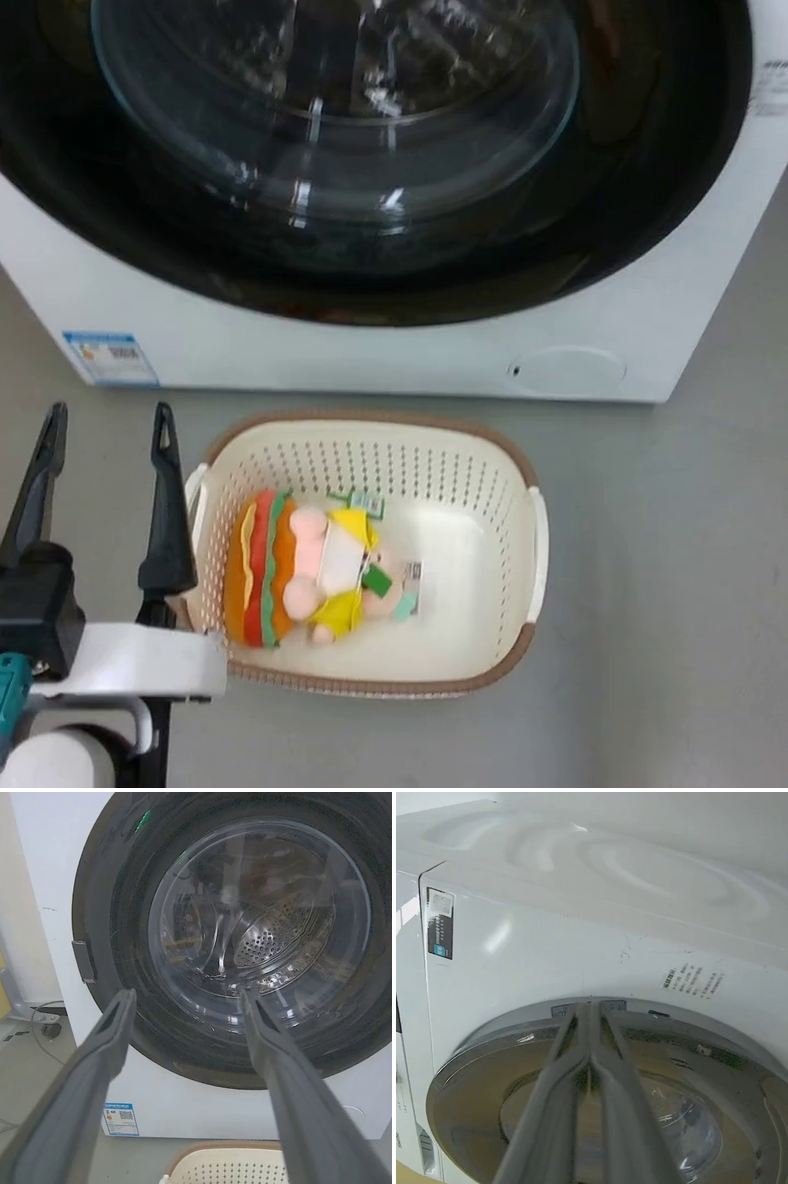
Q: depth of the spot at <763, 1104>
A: 31.3 centimeters
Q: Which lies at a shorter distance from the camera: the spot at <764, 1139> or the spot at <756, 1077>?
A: The spot at <756, 1077>
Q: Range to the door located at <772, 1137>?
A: 34.1 centimeters
